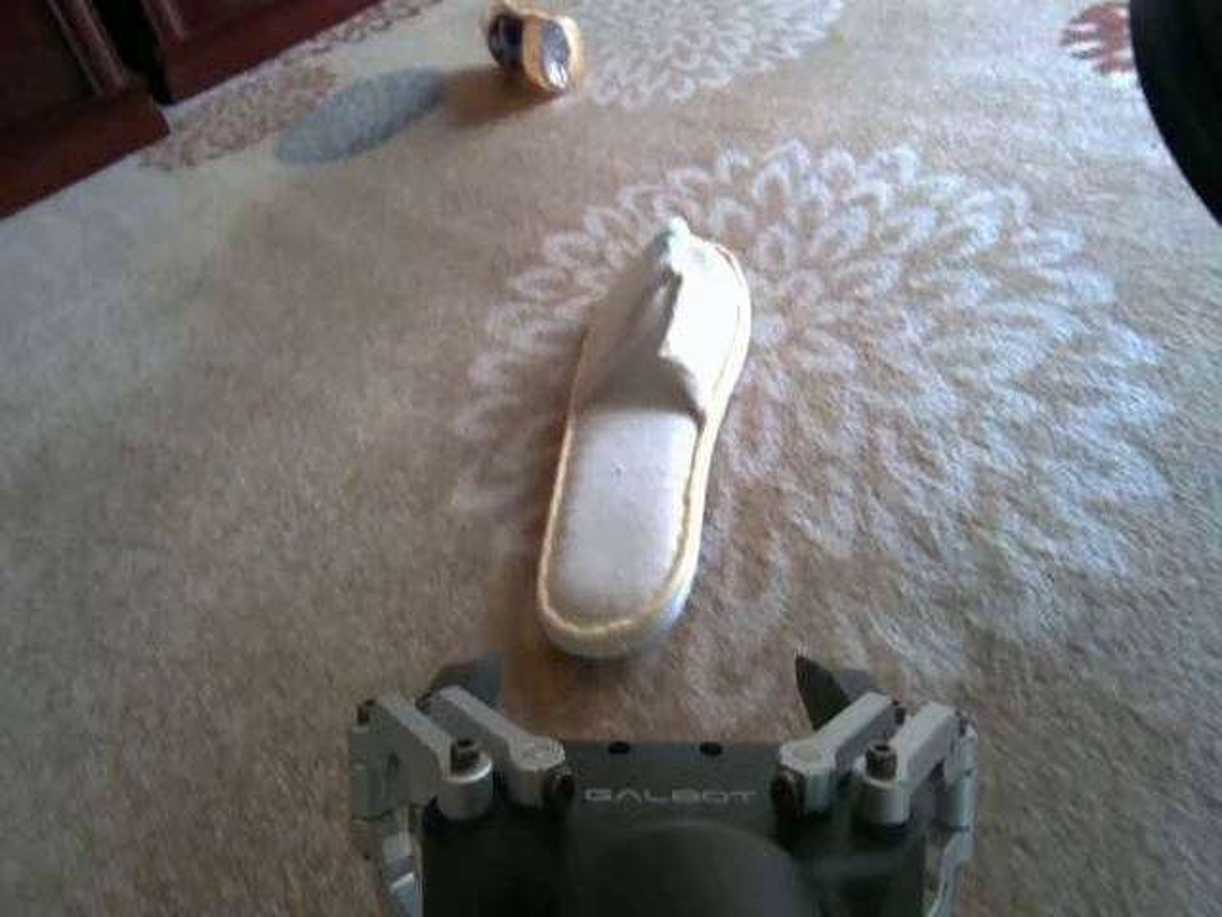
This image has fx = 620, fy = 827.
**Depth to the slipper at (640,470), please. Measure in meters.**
0.335 meters.

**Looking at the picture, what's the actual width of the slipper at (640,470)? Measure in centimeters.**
About 9.0 centimeters across.

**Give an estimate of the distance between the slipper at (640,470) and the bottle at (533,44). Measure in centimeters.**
I'd say 55.2 centimeters.

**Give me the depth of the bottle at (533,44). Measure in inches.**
About 28.6 inches from the camera.

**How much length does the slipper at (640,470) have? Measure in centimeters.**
About 24.0 centimeters, I think.

